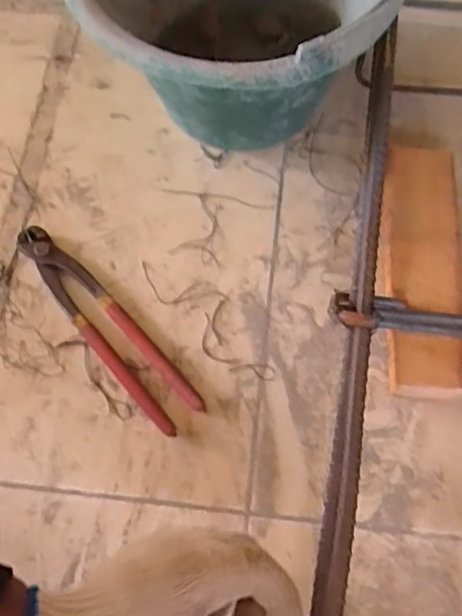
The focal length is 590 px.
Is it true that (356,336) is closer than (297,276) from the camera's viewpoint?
Yes

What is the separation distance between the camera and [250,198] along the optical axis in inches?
22.39

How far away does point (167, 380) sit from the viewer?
1.681 feet

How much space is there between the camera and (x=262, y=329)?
0.522m

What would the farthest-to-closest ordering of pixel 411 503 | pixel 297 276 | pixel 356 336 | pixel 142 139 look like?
pixel 142 139 > pixel 297 276 > pixel 411 503 > pixel 356 336

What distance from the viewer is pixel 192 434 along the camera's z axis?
19.45 inches

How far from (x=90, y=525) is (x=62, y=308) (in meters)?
0.184

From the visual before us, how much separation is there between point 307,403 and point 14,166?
14.27 inches

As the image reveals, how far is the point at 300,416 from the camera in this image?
0.497 m

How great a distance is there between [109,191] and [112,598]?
14.53 inches

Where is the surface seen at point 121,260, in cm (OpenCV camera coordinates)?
(-10.1, -4.4, 54.8)

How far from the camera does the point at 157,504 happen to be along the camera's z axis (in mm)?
477

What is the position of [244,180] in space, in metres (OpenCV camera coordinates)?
(0.014, -0.124, 0.575)

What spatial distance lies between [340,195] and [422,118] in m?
0.128

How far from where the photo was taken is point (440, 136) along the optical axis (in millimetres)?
592

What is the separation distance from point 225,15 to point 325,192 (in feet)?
0.725

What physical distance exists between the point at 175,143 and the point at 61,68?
0.156 meters

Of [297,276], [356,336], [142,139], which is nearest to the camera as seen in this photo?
[356,336]

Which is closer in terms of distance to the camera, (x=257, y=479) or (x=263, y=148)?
(x=257, y=479)

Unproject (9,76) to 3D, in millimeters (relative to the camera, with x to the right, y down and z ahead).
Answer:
(-234, -244, 626)

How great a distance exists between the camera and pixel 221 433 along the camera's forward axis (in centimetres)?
49.3

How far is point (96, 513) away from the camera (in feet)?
1.549
